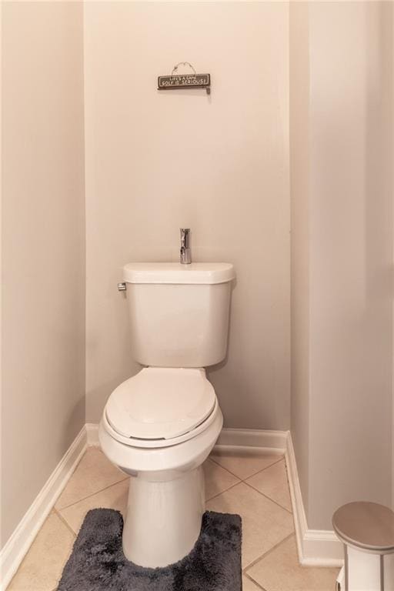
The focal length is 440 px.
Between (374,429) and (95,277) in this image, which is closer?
(374,429)

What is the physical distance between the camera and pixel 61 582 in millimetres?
1173

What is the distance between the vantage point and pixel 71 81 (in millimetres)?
1675

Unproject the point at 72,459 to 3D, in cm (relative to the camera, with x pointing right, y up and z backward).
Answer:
(-49, -65, -173)

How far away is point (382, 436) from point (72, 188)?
138 cm

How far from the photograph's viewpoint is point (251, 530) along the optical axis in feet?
4.55

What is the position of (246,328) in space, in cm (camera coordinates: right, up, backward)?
(21, -14, -182)

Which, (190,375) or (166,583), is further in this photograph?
(190,375)

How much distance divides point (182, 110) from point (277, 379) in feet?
3.84

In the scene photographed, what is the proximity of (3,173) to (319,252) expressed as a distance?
34.7 inches

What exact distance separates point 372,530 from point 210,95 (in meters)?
1.58

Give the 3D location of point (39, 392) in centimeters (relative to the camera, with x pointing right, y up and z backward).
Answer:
(-52, -32, -143)

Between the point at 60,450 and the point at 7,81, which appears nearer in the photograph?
the point at 7,81

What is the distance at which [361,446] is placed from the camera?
3.88ft

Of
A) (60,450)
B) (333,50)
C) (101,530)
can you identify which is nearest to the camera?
(333,50)

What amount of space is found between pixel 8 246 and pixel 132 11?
1.18 m

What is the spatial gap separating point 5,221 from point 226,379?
42.3 inches

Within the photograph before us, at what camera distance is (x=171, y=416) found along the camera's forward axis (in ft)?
3.87

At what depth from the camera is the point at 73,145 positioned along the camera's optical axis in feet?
5.61

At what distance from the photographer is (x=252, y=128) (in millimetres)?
1738

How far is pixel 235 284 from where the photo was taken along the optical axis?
180 cm

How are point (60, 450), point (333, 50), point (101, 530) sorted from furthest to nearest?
1. point (60, 450)
2. point (101, 530)
3. point (333, 50)

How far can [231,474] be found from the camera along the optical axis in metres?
1.71
